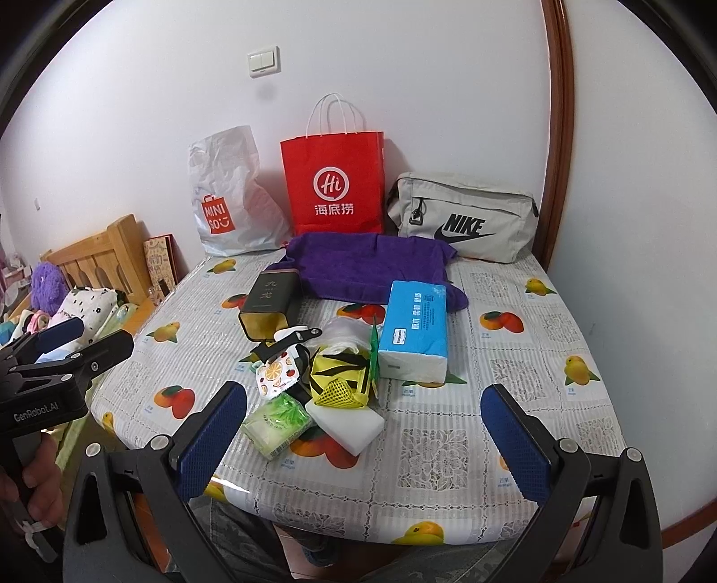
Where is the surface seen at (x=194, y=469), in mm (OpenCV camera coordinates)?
(-52, 50, 61)

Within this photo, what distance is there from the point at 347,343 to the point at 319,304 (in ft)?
0.603

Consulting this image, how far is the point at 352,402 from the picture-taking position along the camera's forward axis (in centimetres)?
28.4

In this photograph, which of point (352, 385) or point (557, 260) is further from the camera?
point (557, 260)

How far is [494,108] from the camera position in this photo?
0.534m

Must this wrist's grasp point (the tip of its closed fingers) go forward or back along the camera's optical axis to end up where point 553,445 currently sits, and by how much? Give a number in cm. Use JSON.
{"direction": "back", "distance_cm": 6.7}

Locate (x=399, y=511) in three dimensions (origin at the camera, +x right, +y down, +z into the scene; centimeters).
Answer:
(3.6, 21.1, 22.3)

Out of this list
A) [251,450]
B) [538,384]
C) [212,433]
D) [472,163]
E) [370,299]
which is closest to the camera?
[212,433]

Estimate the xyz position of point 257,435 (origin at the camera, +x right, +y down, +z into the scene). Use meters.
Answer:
(-0.122, 0.150, 0.276)

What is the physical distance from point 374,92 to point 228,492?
0.837 meters

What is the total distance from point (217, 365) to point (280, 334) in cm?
11.9

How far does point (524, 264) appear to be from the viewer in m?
0.596

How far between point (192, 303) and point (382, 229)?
1.577ft

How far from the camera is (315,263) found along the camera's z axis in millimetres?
610

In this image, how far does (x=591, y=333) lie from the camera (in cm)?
51.2

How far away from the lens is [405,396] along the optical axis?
0.337 m

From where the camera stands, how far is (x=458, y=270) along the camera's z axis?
0.569 m

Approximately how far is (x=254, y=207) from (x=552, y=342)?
26.76 inches

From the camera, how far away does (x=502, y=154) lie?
609mm

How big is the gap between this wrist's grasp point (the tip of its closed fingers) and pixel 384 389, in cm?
23.2

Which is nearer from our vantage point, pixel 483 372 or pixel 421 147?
pixel 483 372

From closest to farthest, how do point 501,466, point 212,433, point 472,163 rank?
point 212,433
point 501,466
point 472,163

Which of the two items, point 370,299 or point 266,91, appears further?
point 266,91

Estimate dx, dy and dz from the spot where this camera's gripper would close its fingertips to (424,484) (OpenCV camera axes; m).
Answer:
(0.063, 0.154, 0.114)

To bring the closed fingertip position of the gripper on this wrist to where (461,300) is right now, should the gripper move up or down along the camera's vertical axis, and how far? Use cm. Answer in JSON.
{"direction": "up", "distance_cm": 4.5}

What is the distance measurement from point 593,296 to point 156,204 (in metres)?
1.401

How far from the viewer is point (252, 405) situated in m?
0.332
